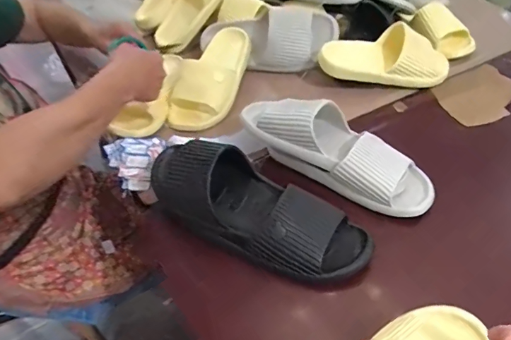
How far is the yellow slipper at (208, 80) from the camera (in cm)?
76.4
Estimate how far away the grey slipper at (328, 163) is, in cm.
62.6
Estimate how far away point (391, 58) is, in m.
0.747
